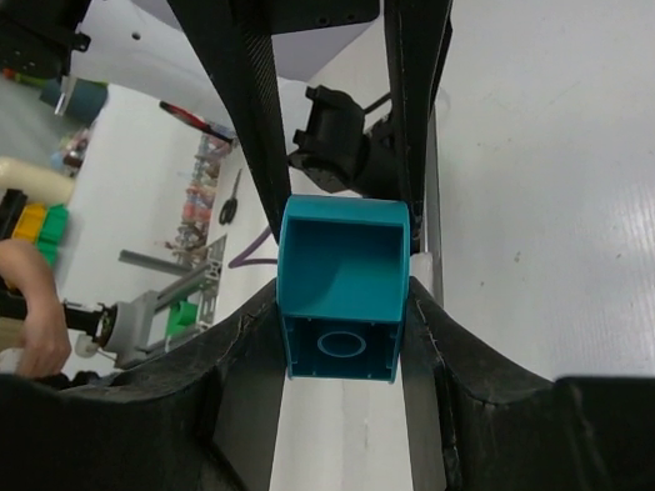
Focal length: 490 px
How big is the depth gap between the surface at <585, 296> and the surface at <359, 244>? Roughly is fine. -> 22 centimetres
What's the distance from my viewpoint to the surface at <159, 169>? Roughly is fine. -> 254 centimetres
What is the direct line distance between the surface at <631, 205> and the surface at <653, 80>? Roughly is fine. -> 10 centimetres
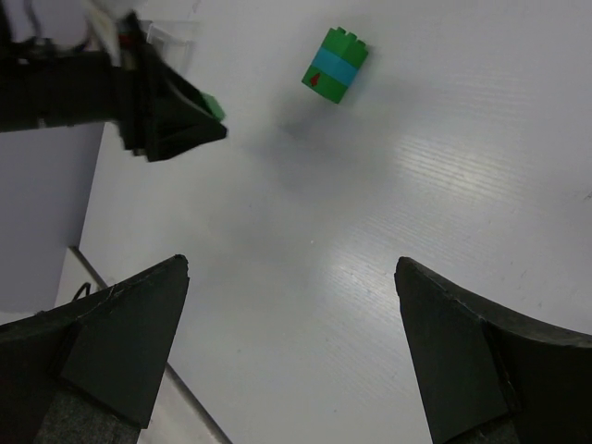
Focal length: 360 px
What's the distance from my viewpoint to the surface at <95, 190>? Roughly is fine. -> 77 centimetres
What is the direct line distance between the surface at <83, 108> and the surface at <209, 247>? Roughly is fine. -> 25 centimetres
